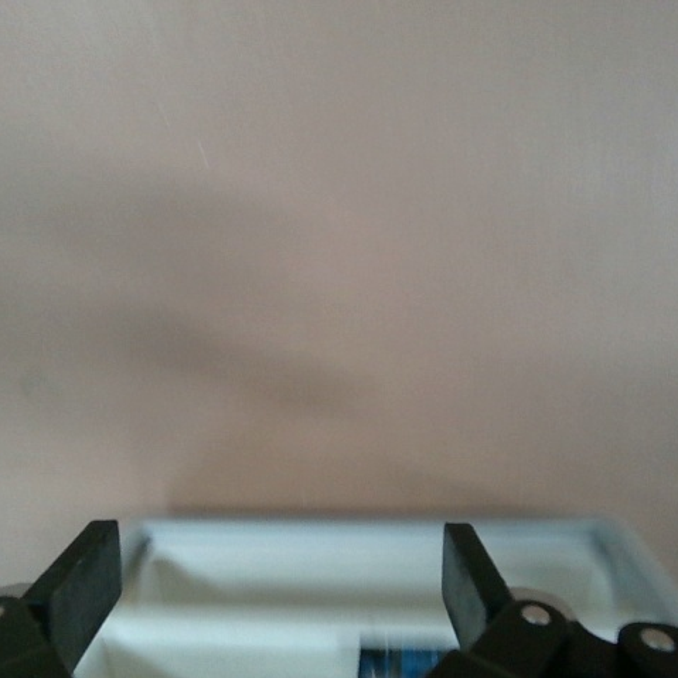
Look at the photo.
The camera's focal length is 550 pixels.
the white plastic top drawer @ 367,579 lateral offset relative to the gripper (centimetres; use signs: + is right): 3.9
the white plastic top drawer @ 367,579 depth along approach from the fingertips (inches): 5.3
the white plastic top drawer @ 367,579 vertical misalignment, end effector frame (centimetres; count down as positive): 8.1
